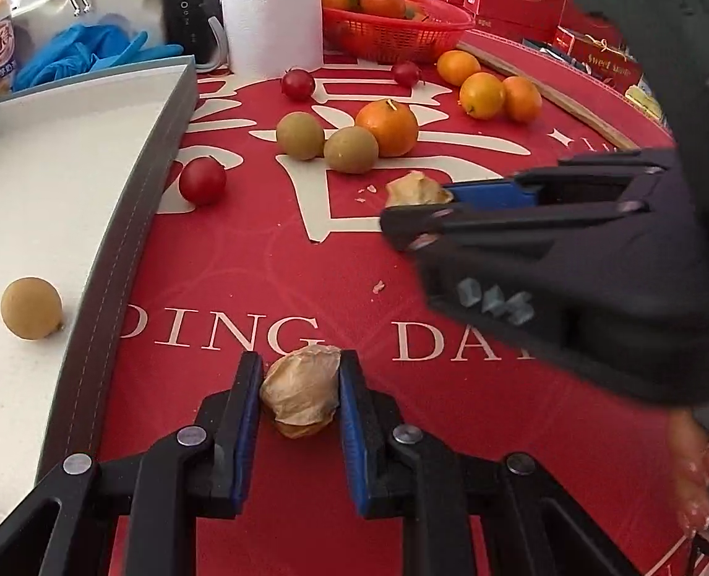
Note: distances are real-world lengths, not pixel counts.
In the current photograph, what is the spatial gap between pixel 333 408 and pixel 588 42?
1683mm

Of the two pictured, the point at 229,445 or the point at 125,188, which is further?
the point at 125,188

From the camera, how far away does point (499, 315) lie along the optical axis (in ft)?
0.256

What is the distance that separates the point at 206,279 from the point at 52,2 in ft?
1.059

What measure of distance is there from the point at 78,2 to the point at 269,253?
0.977 feet

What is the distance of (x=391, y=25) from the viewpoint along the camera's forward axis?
0.808ft

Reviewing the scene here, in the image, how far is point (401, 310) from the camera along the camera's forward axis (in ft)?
0.493

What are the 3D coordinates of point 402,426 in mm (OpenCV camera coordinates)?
(12, 32, 83)

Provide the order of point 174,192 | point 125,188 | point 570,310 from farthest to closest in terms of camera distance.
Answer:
point 174,192 > point 125,188 > point 570,310

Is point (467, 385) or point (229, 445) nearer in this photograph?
point (229, 445)

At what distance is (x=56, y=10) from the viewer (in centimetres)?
18.8

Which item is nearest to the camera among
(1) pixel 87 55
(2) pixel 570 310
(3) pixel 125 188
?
(2) pixel 570 310

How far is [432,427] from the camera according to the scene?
0.407 ft

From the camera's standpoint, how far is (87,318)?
3.89 inches

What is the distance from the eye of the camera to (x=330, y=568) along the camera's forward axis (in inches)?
3.65

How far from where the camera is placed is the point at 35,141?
0.645ft

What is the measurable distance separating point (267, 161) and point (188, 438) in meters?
0.163

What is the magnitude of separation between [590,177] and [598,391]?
8.8cm

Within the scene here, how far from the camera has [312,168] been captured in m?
0.197

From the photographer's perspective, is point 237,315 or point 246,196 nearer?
point 237,315

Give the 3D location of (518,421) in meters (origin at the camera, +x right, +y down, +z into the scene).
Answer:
(0.062, 0.050, 0.128)

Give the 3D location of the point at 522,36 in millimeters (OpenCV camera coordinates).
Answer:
(728, -985, 1190)

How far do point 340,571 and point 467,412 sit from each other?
6.9 centimetres
